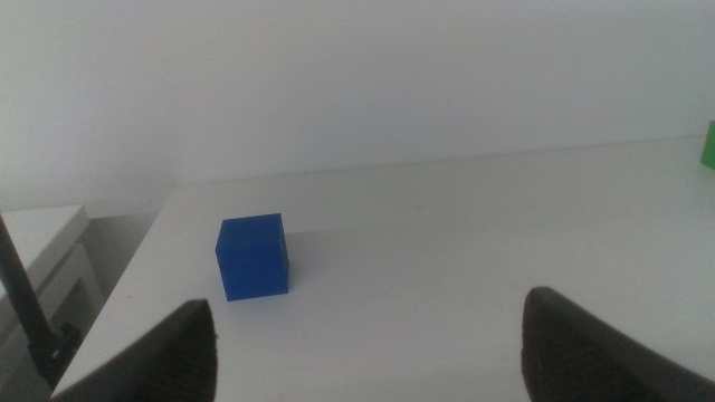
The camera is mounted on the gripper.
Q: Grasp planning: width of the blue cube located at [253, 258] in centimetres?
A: 5.4 centimeters.
